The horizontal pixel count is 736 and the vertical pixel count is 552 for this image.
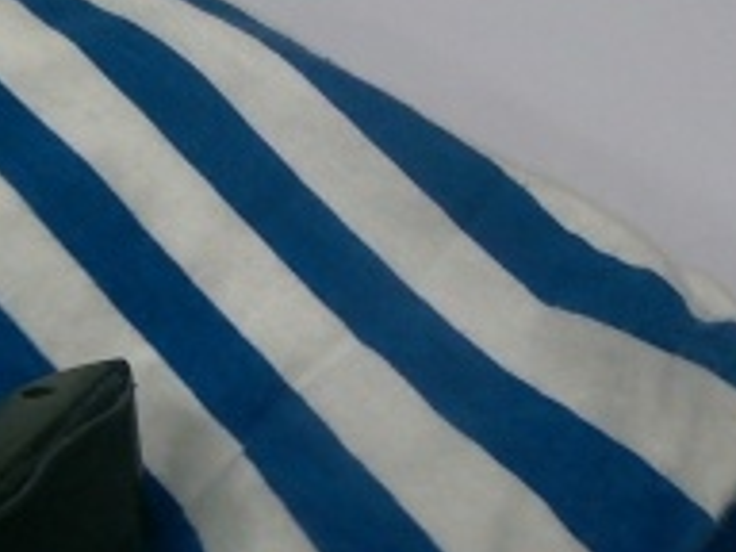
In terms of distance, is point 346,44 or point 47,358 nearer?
point 47,358

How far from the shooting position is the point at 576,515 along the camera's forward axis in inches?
3.35

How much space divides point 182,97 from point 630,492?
0.085m

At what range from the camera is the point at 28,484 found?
0.070 metres

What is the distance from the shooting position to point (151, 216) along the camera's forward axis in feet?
0.372

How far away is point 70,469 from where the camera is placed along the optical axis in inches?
3.02

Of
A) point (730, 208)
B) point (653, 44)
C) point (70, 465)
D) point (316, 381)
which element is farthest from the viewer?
point (653, 44)

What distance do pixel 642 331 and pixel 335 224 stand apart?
0.142 ft

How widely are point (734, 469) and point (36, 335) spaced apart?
0.081 meters

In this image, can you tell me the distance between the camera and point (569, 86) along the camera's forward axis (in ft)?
0.491

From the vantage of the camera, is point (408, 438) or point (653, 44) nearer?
point (408, 438)

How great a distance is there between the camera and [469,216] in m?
0.113

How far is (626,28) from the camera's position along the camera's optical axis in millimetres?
157

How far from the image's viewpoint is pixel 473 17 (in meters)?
0.162

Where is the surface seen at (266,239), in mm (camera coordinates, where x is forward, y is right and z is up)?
(112, -13, 5)

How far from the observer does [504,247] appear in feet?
0.356

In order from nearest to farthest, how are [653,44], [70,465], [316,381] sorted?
[70,465] < [316,381] < [653,44]

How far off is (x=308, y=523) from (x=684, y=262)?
7.2cm

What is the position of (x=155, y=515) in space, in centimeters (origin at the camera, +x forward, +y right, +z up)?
(9.2, -2.3, -2.6)

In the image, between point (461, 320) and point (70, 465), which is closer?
point (70, 465)

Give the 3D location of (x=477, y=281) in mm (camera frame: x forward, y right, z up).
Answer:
(106, 14, -1)

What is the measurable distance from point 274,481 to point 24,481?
2.9 centimetres

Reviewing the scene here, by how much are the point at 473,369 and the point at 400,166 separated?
1.40 inches
